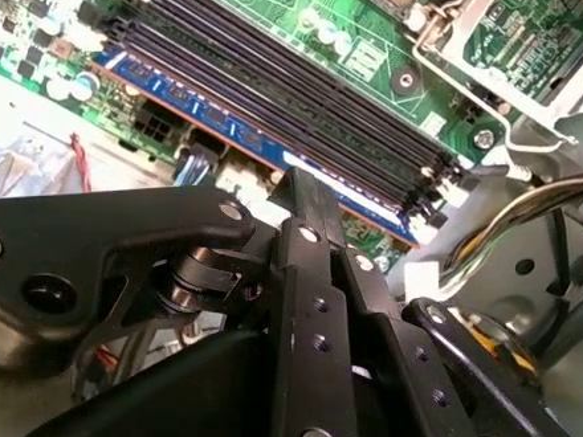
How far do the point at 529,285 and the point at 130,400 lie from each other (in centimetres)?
25.1

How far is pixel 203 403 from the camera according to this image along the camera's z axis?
0.071 m

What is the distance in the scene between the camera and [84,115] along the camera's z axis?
0.677 ft

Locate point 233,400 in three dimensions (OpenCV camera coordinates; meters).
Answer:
(-0.008, 0.026, 0.075)

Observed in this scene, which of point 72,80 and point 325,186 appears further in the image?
point 72,80

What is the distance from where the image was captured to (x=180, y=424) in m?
0.066

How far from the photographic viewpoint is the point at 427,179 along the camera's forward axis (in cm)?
22.1

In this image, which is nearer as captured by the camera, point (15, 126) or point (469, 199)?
point (15, 126)

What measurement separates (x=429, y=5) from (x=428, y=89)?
0.032m

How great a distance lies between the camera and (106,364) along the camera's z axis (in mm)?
254

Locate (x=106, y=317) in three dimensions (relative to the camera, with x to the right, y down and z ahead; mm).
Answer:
(-32, 17, 90)

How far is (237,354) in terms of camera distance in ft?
0.274

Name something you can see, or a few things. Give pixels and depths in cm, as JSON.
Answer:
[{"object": "ram", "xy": [244, 131], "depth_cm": 19.1}]

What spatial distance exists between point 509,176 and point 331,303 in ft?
0.502

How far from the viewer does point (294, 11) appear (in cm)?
19.2

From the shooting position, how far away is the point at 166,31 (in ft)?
0.620

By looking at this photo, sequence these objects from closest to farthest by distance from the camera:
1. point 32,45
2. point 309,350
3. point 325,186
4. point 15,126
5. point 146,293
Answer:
1. point 309,350
2. point 146,293
3. point 325,186
4. point 32,45
5. point 15,126

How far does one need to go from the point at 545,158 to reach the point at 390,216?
76 millimetres
